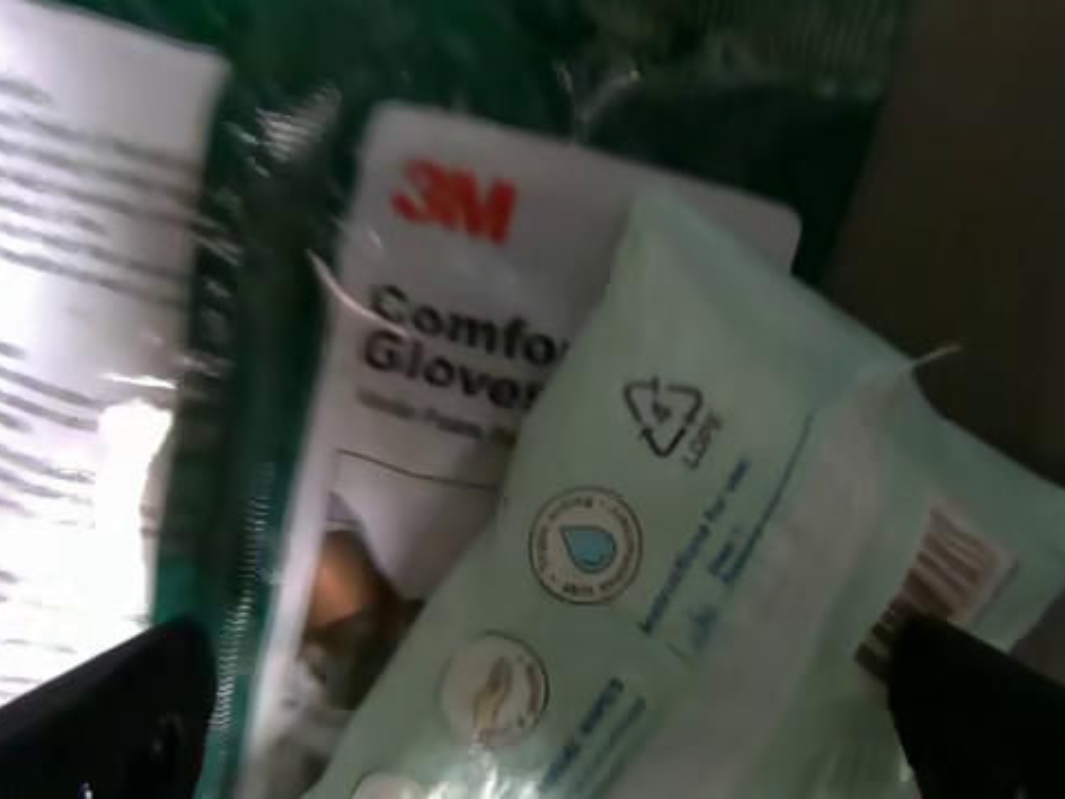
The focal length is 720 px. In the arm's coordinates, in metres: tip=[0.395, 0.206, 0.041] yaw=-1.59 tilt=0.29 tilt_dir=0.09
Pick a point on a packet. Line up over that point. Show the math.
Packet: at (708, 484)
Where the gripper would land: (537, 656)
Offset right in the picture ≈ 0.022 m
Offset up in the picture ≈ 0.023 m
Picture right, in the arm's axes = (cos(yaw), sin(yaw)) = (cos(-1.59), sin(-1.59)) = (-0.019, -1.000)
Picture up, in the arm's axes = (-sin(yaw), cos(yaw)) = (1.000, -0.019)
Move = offset right × picture right + offset up × picture up = 0.022 × (-0.019, -1.000) + 0.023 × (1.000, -0.019) = (0.023, -0.022) m
Goal = tip + move = (0.395, 0.206) + (0.023, -0.022) = (0.418, 0.184) m
Distance to move = √(0.023² + (-0.022)²) = 0.032 m
Lined up to begin with (within 0.02 m)? 0.032 ≥ 0.02, so no
